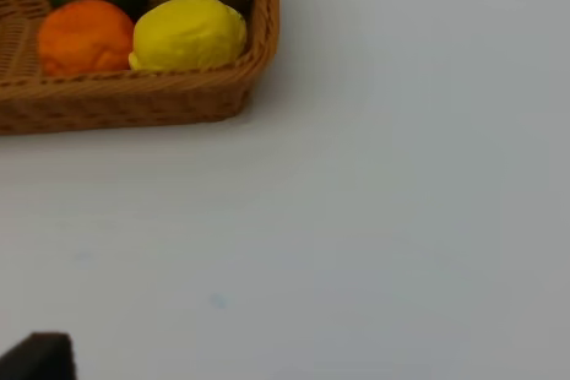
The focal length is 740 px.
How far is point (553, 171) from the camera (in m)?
0.497
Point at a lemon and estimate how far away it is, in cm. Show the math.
Position in the image: (193, 31)
Edges: (135, 32), (245, 32)
Size in pixels = 245 − 135 = 110 px
True size ≈ 8.1 cm
Distance from the camera = focal length × true size / size in pixels = 740 × 8.1 / 110 = 54.5 cm
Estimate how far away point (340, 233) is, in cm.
47.7
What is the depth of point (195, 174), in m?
0.525
